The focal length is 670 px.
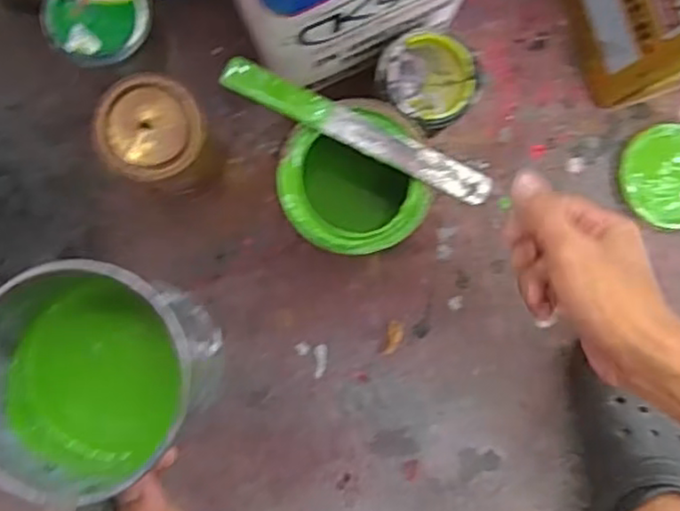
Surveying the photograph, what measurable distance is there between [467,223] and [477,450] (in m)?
0.204

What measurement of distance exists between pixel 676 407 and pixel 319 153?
332 millimetres

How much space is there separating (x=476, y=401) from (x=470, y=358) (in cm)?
3.9

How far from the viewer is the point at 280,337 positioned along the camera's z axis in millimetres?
600

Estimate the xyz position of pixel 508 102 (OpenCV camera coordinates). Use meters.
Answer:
(0.154, -0.139, 0.613)

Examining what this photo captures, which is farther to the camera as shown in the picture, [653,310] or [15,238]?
[15,238]

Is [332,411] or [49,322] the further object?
[332,411]

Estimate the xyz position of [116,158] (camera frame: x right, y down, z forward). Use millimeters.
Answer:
(-155, -67, 465)

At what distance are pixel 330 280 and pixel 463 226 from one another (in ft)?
0.421

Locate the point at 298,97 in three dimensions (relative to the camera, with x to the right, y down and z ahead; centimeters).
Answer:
(-2.9, -10.9, 46.7)

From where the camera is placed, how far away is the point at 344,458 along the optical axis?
0.601 meters

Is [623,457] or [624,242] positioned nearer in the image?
[624,242]

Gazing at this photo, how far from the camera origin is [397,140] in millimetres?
470

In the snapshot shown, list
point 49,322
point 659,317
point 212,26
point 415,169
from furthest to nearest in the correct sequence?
1. point 212,26
2. point 415,169
3. point 659,317
4. point 49,322

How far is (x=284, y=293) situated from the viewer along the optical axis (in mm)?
600

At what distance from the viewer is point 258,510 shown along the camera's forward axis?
1.953 feet

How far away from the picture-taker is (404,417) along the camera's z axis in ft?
1.983

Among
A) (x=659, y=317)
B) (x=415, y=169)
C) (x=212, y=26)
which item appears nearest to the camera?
(x=659, y=317)

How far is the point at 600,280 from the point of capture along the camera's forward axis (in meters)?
0.399

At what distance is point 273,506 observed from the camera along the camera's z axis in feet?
1.959

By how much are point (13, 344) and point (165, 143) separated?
240mm

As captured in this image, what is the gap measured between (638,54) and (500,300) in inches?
9.02

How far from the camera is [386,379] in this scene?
1.983ft
